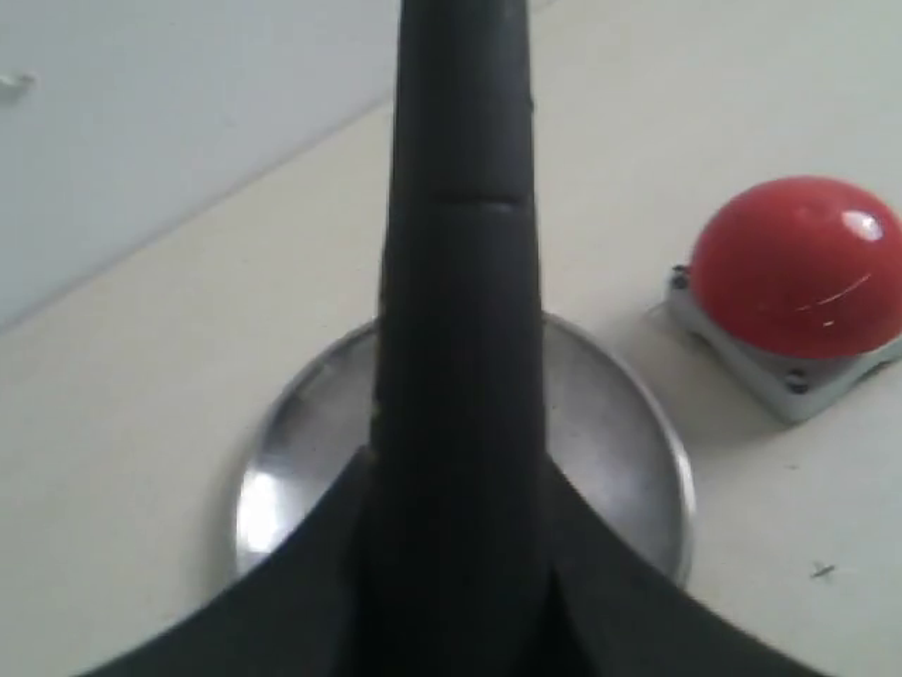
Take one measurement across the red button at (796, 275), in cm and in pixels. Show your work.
True size ≈ 7.6 cm
Edges: (796, 178), (796, 356)
Size in the image = 356 − 178 = 178 px
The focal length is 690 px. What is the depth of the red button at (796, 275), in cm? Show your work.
Distance = focal length × true size ÷ size in the image = 690 × 7.6 ÷ 178 = 29.5 cm
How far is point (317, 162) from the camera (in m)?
0.494
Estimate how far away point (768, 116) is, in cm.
42.2
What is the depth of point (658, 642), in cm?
6.3
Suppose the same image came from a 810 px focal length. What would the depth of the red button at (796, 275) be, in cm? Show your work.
Distance = focal length × true size ÷ size in the image = 810 × 7.6 ÷ 178 = 34.6 cm
